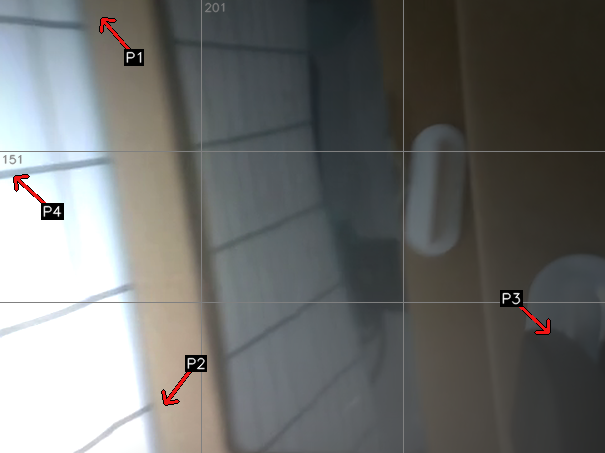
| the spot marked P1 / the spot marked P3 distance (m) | 0.23 |
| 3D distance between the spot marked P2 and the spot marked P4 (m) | 0.10 |
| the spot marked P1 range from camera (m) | 0.29 |
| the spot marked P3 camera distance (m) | 0.11 |
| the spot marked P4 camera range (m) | 0.25 |
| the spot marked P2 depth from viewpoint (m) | 0.29 |
